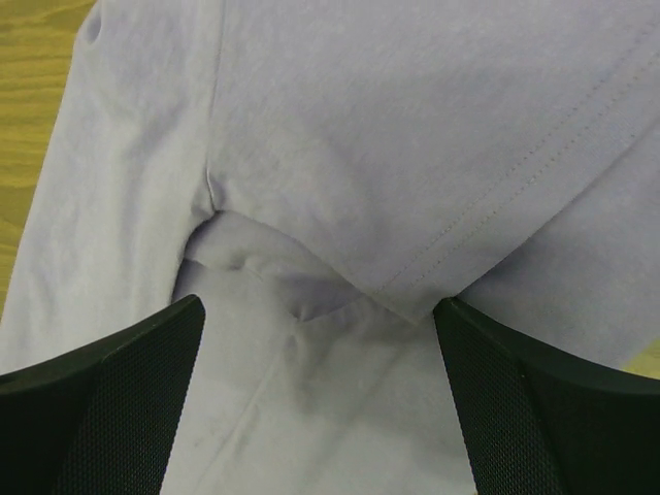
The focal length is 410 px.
Camera-to-point at 586,191 range?
(1) 0.24 m
(2) 0.12 m

2

What's the depth of the point at 51,95 in this frame?
(1) 0.12 m
(2) 0.21 m
(3) 0.07 m

2

Farther one, the point at 0,396 or the point at 398,151?
(1) the point at 398,151
(2) the point at 0,396

1

I'd like to know the distance between the point at 645,37 and the point at 236,184.
(1) 0.14 m
(2) 1.01 m
(3) 0.52 m
(4) 0.27 m

1

What's the straight distance from the point at 586,191 over to the point at 398,151?
(1) 0.04 m
(2) 0.06 m
(3) 0.09 m
(4) 0.03 m

2

Let me know the depth of the point at 645,37.
(1) 0.06 m
(2) 0.11 m
(3) 0.37 m
(4) 0.21 m

2

How far off is the point at 305,271 from whoever took this picture?
(1) 0.04 m
(2) 0.17 m
(3) 0.08 m
(4) 0.35 m

2

Let me know the depth of the point at 236,184.
(1) 0.16 m
(2) 0.36 m

1

